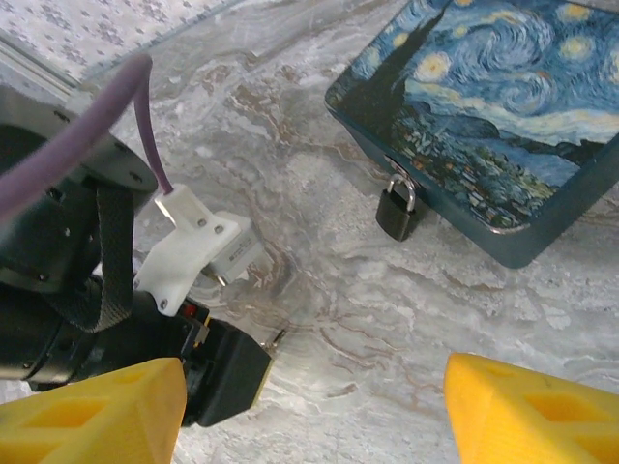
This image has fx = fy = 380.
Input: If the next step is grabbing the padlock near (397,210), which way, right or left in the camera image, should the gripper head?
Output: right
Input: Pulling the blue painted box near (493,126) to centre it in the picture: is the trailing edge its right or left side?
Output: right
